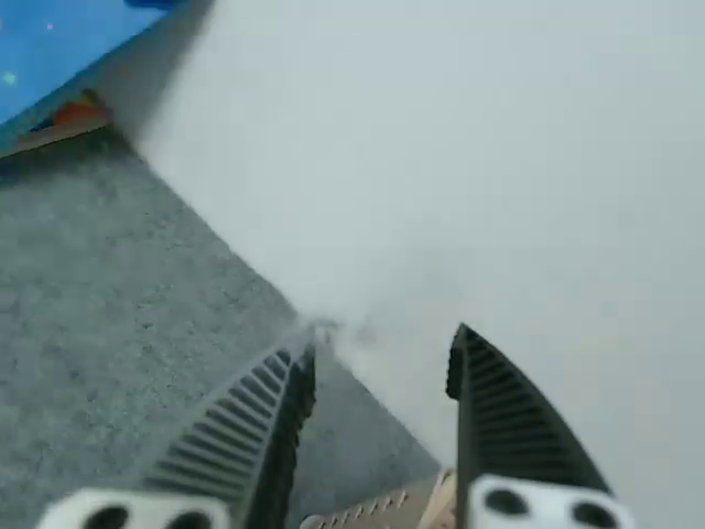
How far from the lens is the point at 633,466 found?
1.429 ft

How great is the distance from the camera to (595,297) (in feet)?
1.269

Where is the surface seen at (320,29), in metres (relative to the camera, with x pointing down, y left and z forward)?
(-0.177, 0.023, 0.374)

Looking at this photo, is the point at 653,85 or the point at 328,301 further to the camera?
the point at 328,301

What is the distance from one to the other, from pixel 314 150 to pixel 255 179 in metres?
0.070

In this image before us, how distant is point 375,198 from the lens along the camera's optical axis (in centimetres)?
42.0

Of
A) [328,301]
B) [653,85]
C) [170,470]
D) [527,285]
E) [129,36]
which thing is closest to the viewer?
[170,470]

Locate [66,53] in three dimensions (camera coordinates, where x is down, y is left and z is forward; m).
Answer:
(-0.151, 0.203, 0.354)

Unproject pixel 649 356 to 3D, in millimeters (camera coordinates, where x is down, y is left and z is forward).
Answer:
(71, -233, 391)

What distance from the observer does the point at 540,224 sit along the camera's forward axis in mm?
379

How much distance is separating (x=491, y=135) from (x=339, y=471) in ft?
1.031

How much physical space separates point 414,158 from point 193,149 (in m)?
0.215

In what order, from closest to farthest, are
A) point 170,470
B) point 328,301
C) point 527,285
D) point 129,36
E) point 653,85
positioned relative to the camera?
1. point 170,470
2. point 653,85
3. point 129,36
4. point 527,285
5. point 328,301

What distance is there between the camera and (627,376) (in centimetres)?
40.5

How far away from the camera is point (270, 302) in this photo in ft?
1.642

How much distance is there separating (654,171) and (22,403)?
445mm

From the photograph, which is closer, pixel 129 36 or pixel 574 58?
pixel 574 58

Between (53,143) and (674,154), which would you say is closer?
(674,154)

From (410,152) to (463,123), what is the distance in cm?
4.6

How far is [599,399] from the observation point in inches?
16.66

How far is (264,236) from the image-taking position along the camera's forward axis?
0.483 meters

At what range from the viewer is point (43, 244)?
1.278 feet

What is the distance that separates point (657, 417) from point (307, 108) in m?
0.382
